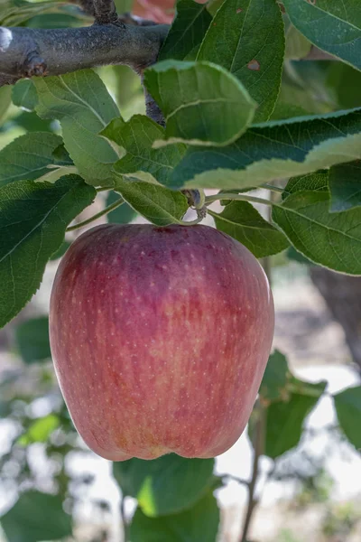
**Please work out how wide the red apple is.**
It's about 0.076 metres across.

